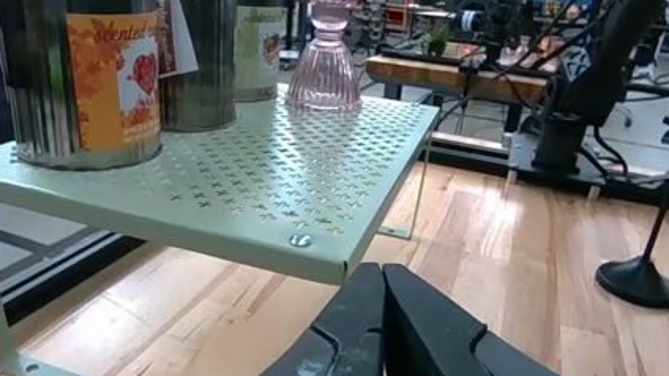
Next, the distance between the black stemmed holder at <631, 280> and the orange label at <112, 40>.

That's roughly 0.464m.

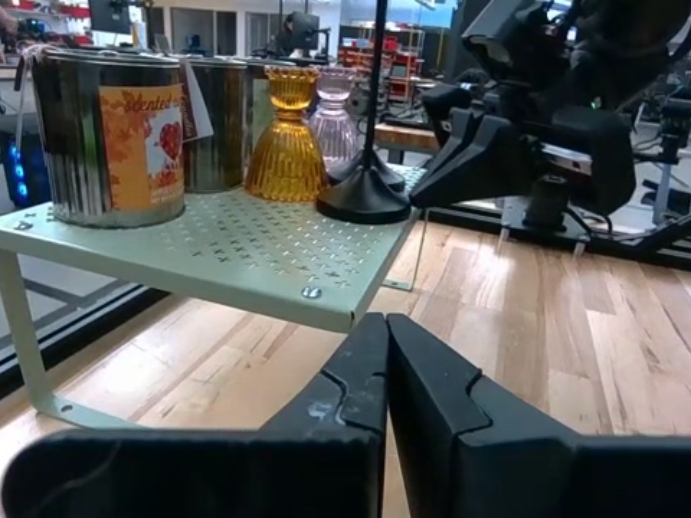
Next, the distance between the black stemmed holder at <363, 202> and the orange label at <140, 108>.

That's roughly 0.142m.

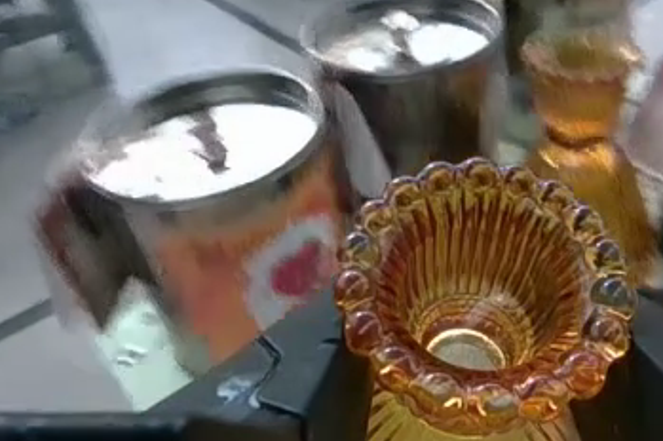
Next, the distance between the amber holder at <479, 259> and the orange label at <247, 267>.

That's roughly 0.111m.

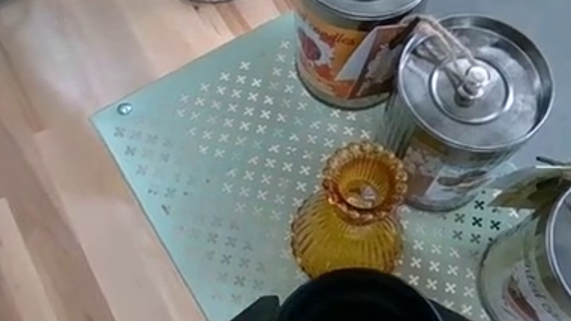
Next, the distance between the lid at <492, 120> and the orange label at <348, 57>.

That's roughly 0.088m.

